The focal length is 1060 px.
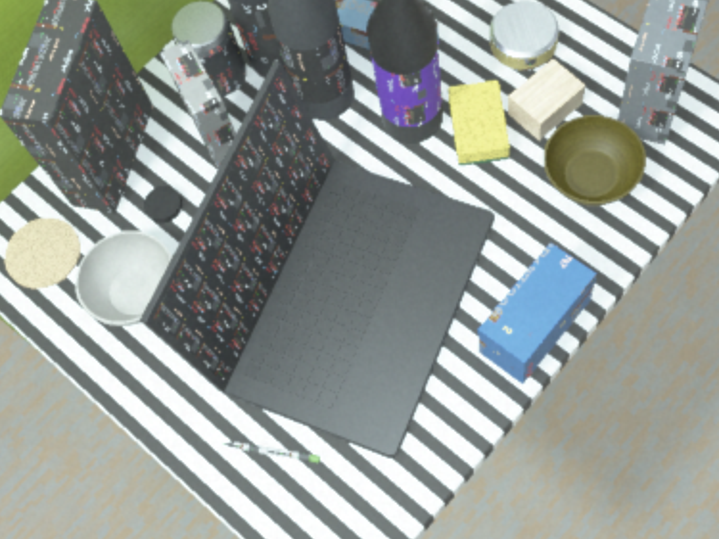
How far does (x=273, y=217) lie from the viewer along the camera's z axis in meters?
1.201

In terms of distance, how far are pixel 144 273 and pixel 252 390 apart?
20.7 cm

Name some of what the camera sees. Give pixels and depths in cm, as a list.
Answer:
- cap [163,204]: 130.4 cm
- bottle [405,54]: 114.1 cm
- bowl [595,160]: 127.0 cm
- can [524,35]: 131.5 cm

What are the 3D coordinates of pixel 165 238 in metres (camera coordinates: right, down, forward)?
(-0.236, -0.037, 1.298)

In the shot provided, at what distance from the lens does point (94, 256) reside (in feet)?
4.130

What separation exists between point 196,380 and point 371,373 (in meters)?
0.203

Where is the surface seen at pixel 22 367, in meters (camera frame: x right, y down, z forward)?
(-0.701, 0.203, 2.208)

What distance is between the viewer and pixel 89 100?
1202 millimetres

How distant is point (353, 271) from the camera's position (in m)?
1.237

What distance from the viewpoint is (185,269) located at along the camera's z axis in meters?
1.071

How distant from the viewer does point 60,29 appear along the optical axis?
1.169m

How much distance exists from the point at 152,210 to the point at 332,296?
0.841ft

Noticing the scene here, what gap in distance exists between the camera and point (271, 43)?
129.5cm

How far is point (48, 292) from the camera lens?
4.221ft

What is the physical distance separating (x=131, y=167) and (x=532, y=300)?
0.541m
